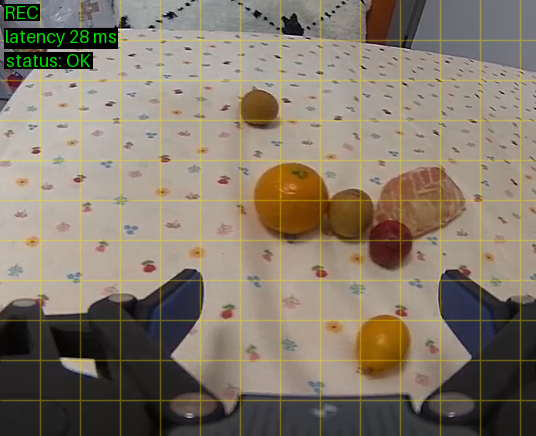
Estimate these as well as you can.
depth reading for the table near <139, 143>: 28 cm.
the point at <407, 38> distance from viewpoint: 192 cm.
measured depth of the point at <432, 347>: 20 cm.
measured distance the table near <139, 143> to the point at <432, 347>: 21 cm.
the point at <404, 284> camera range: 23 cm.
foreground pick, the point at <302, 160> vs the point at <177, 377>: The point at <177, 377>.
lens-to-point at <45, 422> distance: 6 cm.
